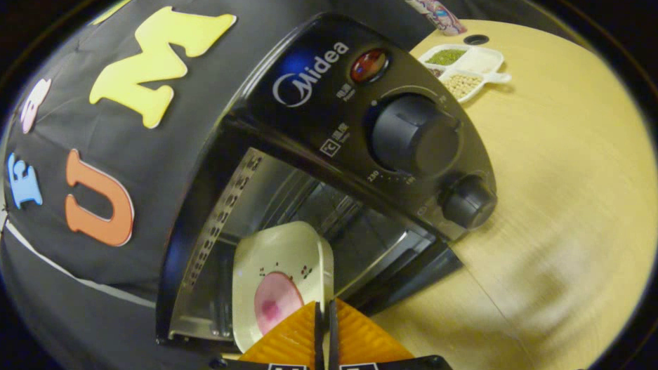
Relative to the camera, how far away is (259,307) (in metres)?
0.174

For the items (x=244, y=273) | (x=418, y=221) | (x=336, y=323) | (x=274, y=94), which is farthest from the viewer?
(x=244, y=273)

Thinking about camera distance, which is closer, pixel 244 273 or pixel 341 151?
pixel 341 151

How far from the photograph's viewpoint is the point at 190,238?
3.77 inches

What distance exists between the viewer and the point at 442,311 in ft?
0.484

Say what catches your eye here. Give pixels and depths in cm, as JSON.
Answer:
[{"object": "oven", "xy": [321, 168], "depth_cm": 8.9}, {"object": "tray", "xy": [282, 256], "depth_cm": 17.7}, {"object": "pink food", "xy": [274, 299], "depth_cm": 16.6}]

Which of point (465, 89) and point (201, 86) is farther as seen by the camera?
point (201, 86)

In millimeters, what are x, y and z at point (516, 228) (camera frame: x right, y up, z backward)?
(155, -33, -135)

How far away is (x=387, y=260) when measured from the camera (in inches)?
6.75

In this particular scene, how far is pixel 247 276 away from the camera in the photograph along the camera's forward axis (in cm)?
19.8

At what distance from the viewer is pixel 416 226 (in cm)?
13.5

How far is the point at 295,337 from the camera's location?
0.087 metres

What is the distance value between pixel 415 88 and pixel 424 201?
70mm

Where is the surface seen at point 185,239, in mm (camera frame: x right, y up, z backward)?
(-73, -29, -95)

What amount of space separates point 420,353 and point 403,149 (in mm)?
195

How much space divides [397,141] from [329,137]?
0.082 ft

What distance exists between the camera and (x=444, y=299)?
0.153 m

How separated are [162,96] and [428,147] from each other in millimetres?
541
